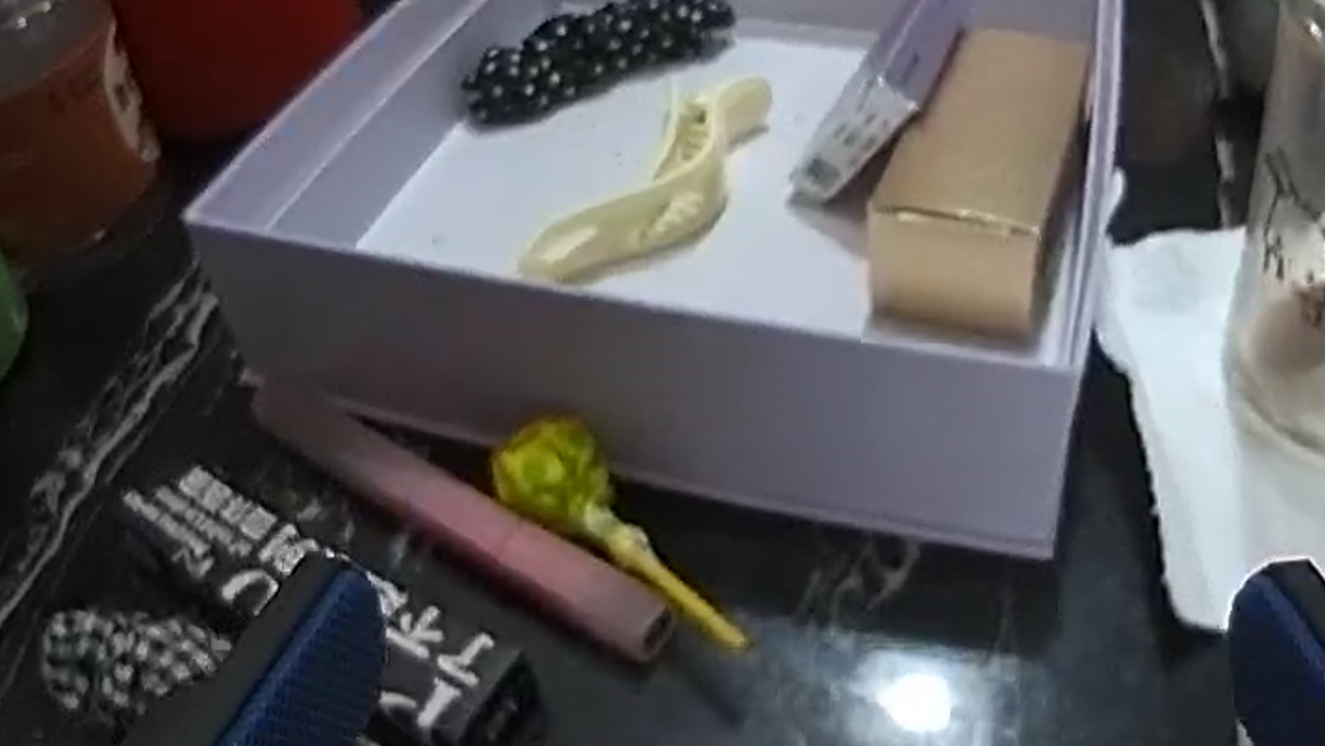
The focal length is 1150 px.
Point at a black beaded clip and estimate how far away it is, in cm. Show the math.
Pixel: (594, 51)
Edges: (462, 97), (726, 2)
Apparent size = sqrt((726 - 462)^2 + (97 - 2)^2) = 281 px
Actual size ≈ 10.0 cm
Depth = focal length * actual size / apparent size = 1150 * 10.0 / 281 = 40.9 cm
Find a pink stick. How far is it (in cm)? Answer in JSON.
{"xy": [479, 527], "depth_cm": 24.3}
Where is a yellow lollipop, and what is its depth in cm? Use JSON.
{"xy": [565, 472], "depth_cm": 24.4}
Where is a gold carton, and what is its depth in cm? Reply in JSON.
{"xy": [982, 201], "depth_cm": 28.1}
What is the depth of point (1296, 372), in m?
0.252
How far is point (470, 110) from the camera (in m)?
0.384
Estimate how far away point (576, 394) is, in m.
0.255
